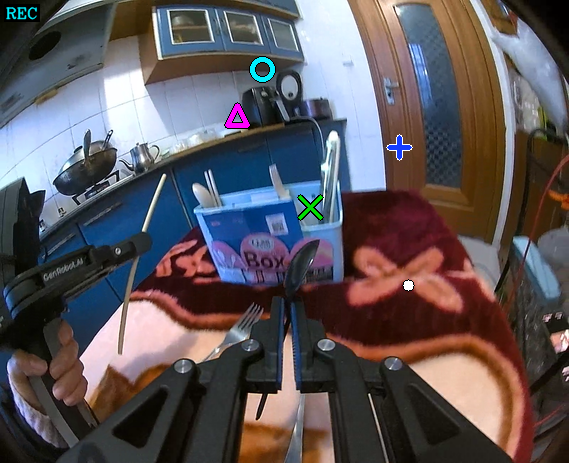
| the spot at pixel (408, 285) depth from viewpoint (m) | 0.23 |
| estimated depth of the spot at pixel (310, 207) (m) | 0.29 |
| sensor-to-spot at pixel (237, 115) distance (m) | 1.28 |
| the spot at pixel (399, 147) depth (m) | 1.17 |
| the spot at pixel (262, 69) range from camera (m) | 1.23 |
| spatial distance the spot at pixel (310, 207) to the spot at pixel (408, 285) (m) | 0.16 |
